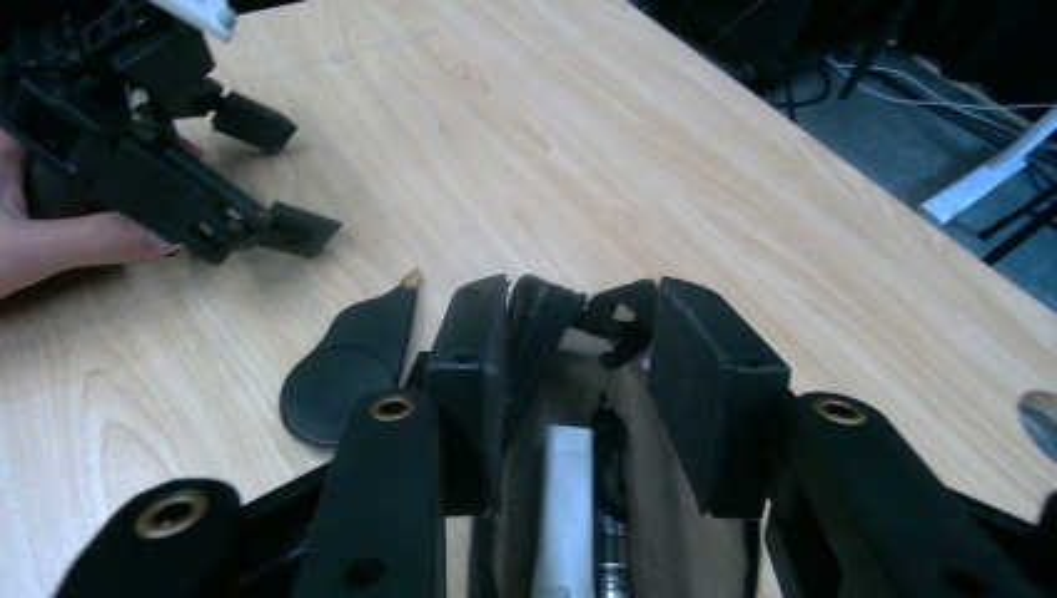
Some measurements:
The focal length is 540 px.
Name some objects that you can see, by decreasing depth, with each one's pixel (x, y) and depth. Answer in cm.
black pen: [609, 429], 24.7 cm
white rectangular stick: [564, 554], 20.4 cm

